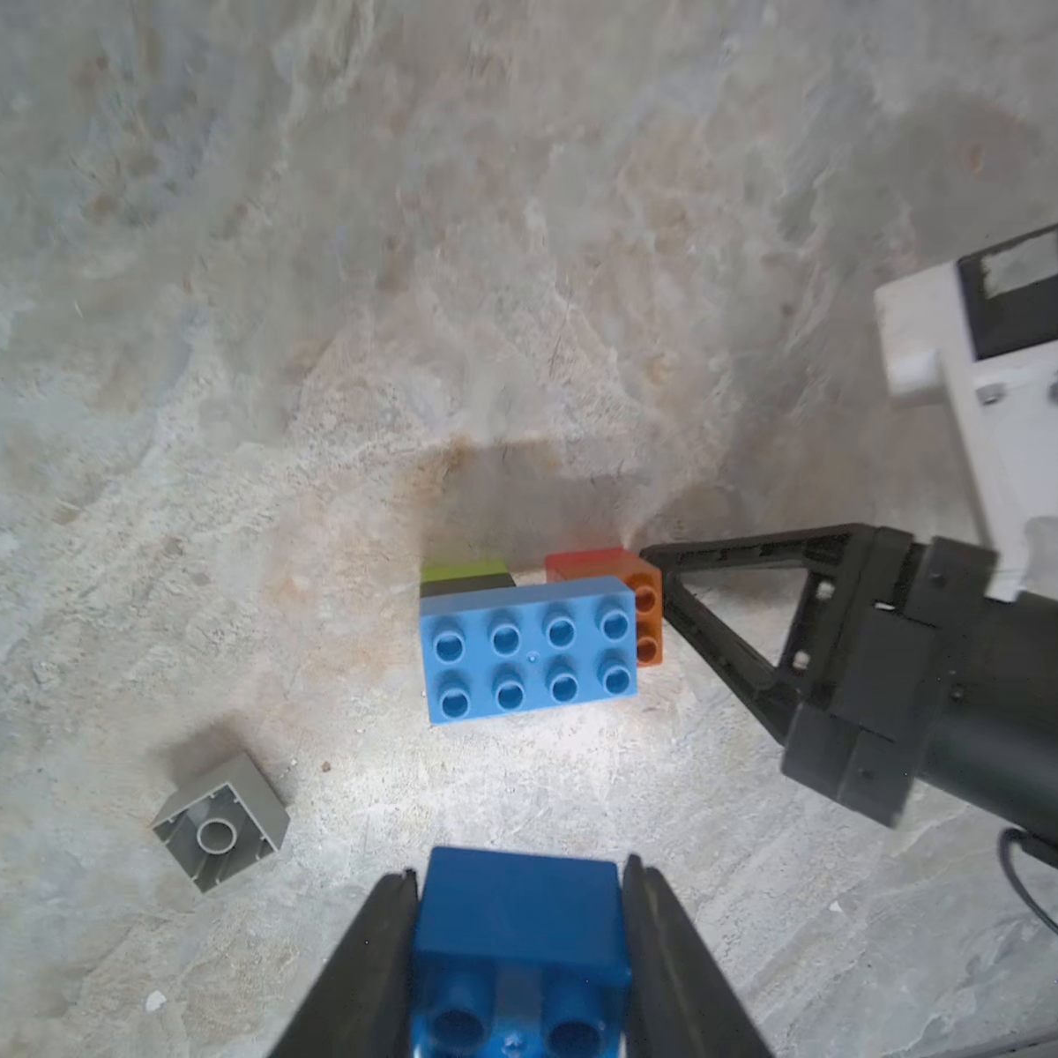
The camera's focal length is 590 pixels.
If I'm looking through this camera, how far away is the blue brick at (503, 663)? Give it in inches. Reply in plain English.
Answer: Looking through the camera, the blue brick at (503, 663) is about 6.8in away.
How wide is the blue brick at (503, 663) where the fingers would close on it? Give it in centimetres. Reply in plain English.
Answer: To fit around the blue brick at (503, 663), the fingers should spread 3.4cm.
